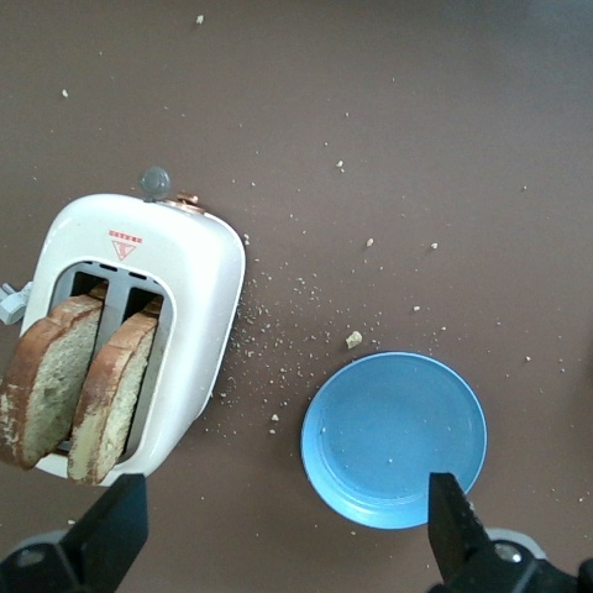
Prompt: From the camera's view, is the claim 'the bread slice at column 41, row 382 is not left of the white toaster at column 168, row 250' mistaken?
Response: yes

Prompt: If one sentence says the blue plate at column 395, row 419 is not left of centre and another says the blue plate at column 395, row 419 is not right of centre, which sentence is wrong, the second or the first?
Response: the second

Prompt: If you read the image row by row starting at the bottom edge, which of the white toaster at column 168, row 250 or the bread slice at column 41, row 382 comes up first?
Response: the bread slice

